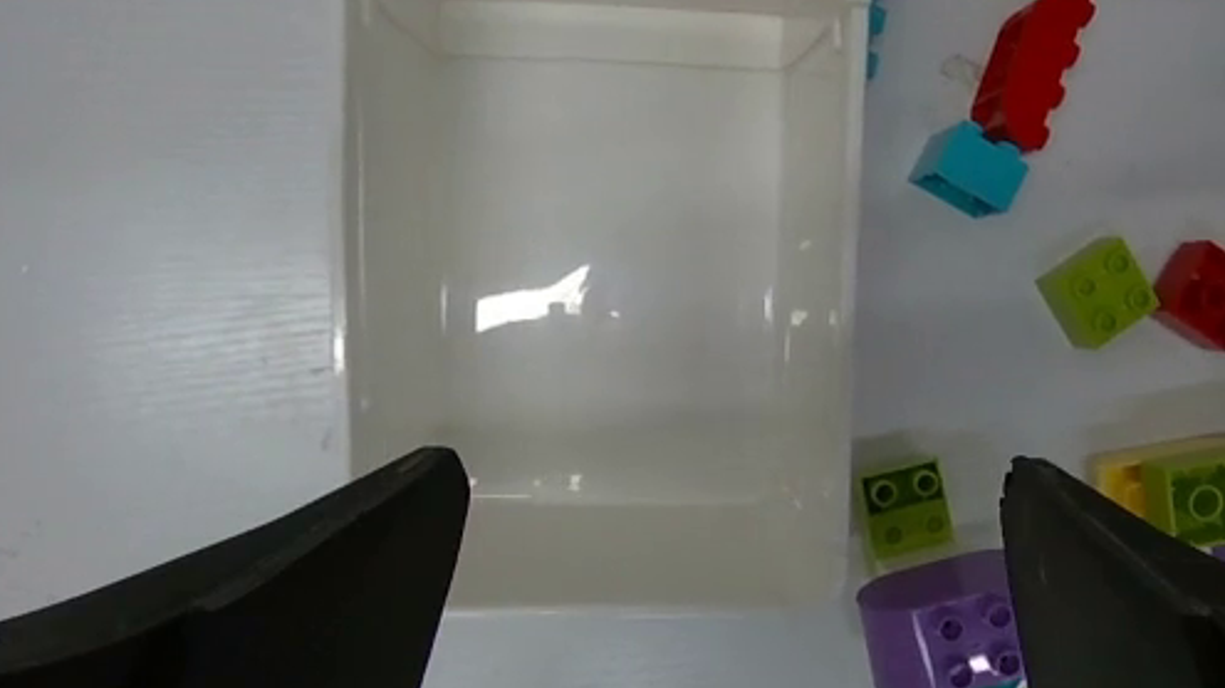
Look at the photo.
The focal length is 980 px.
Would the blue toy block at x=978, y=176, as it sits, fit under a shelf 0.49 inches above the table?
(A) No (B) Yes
A
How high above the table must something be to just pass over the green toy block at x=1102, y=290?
0.9 inches
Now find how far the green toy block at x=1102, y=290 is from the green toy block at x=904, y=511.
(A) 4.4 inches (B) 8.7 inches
A
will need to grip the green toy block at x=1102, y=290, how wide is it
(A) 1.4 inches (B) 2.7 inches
A
